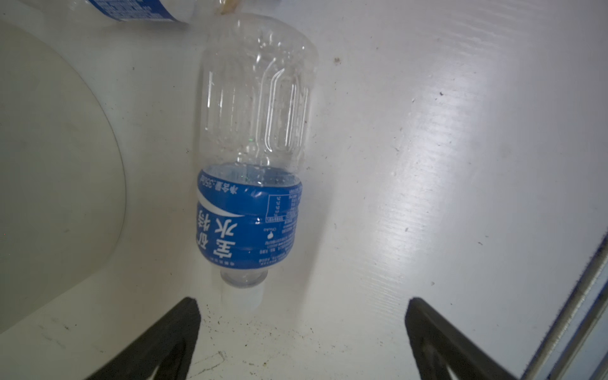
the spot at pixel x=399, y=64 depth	14.1 centimeters.
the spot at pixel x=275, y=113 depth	15.4 centimeters.
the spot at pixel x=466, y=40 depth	13.5 centimeters.
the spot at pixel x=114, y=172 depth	17.1 centimeters.
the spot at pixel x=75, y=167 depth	14.7 centimeters.
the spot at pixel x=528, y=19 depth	13.0 centimeters.
